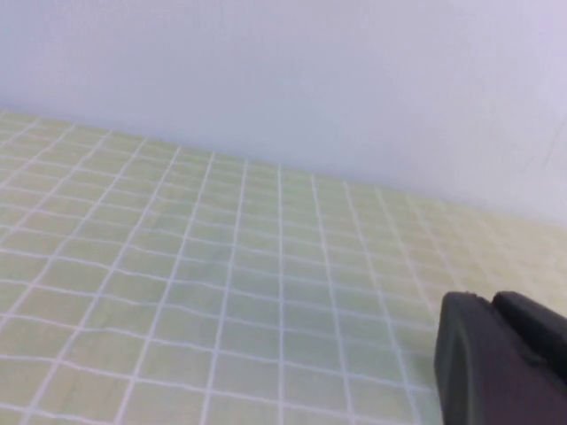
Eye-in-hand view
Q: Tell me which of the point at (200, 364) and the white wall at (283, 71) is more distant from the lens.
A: The white wall at (283, 71).
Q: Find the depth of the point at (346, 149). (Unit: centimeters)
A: 77.7 cm.
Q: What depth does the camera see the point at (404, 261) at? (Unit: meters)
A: 0.590 m.
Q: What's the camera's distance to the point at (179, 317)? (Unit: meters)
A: 0.419 m.
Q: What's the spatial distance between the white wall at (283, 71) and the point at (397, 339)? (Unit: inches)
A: 16.6 in.
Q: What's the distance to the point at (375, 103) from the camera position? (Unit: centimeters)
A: 74.1 cm.
